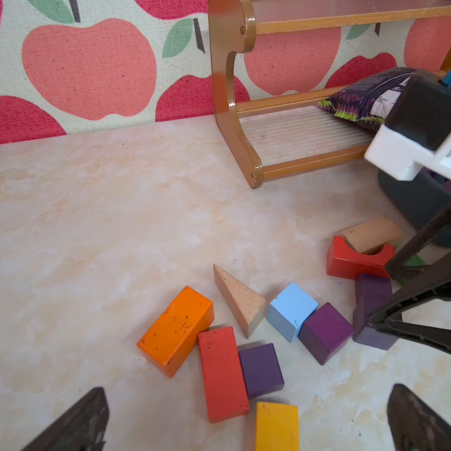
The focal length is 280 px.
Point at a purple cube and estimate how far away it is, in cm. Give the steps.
Location: (260, 370)
Edge pixels: (242, 374), (279, 365)
Apparent size = √((279 − 242)² + (374 − 365)²) = 38 px
Real size ≈ 2.9 cm
Distance = focal length × real size ÷ apparent size = 280 × 2.9 ÷ 38 = 21.4 cm
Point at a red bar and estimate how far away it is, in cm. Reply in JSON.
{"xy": [222, 374], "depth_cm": 20.8}
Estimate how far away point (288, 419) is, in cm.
19.0
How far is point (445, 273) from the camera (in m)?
0.149
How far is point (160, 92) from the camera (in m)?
0.483
